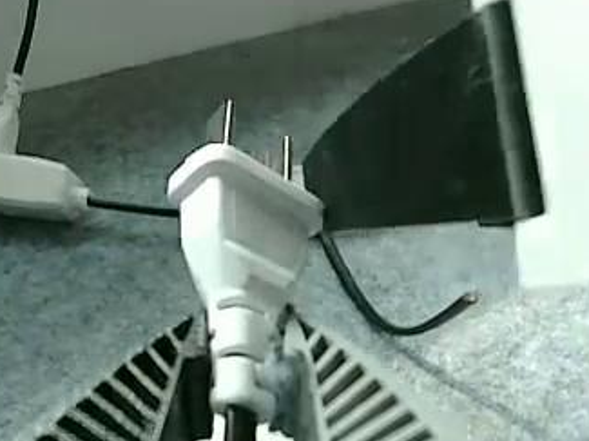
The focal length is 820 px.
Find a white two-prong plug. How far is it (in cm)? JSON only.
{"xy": [238, 218], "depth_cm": 12.9}
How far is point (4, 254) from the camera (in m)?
0.337
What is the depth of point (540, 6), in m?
0.085
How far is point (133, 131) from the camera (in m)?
0.431
